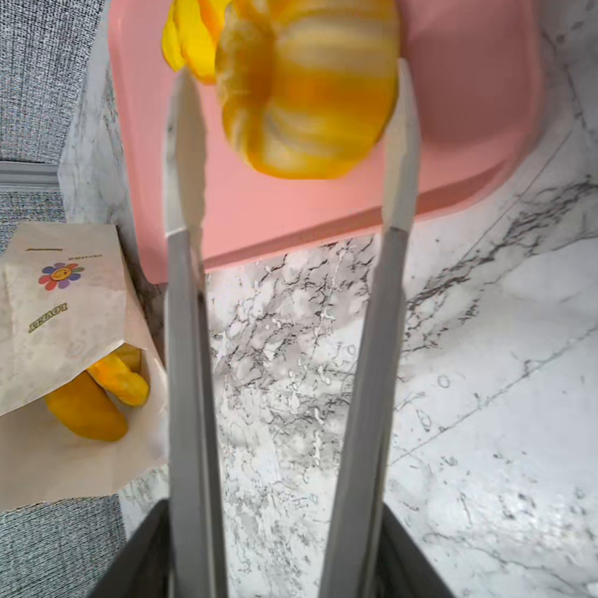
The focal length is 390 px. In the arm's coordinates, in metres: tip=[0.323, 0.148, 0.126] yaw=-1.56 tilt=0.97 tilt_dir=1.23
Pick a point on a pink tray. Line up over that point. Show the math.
Pink tray: pixel (469, 44)
Going straight down, the gripper lands at: (490, 401)
Error right in the image ~ -0.016 m
Error up in the image ~ 0.129 m
Image right, in the arm's axes = (cos(yaw), sin(yaw)) = (cos(-1.56), sin(-1.56)) = (0.011, -1.000)
Image up, in the arm's axes = (-sin(yaw), cos(yaw)) = (1.000, 0.011)
Move = error right * image right + error up * image up = -0.016 * (0.011, -1.000) + 0.129 * (1.000, 0.011) = (0.129, 0.017) m
New position = tip + move = (0.323, 0.148) + (0.129, 0.017) = (0.452, 0.165) m
Length of the move = sqrt(0.129**2 + 0.017**2) = 0.130 m
Already lined up (within 0.02 m)? 0.130 >= 0.02, so no
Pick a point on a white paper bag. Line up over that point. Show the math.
White paper bag: pixel (53, 311)
Going straight down, the gripper lands at: (490, 401)
Error right in the image ~ -0.318 m
Error up in the image ~ -0.002 m
Image right, in the arm's axes = (cos(yaw), sin(yaw)) = (cos(-1.56), sin(-1.56)) = (0.011, -1.000)
Image up, in the arm's axes = (-sin(yaw), cos(yaw)) = (1.000, 0.011)
Move = error right * image right + error up * image up = -0.318 * (0.011, -1.000) + (-0.002) * (1.000, 0.011) = (-0.005, 0.318) m
New position = tip + move = (0.323, 0.148) + (-0.005, 0.318) = (0.318, 0.466) m
Length of the move = sqrt((-0.005)**2 + 0.318**2) = 0.318 m
Already lined up (within 0.02 m)? 0.318 >= 0.02, so no
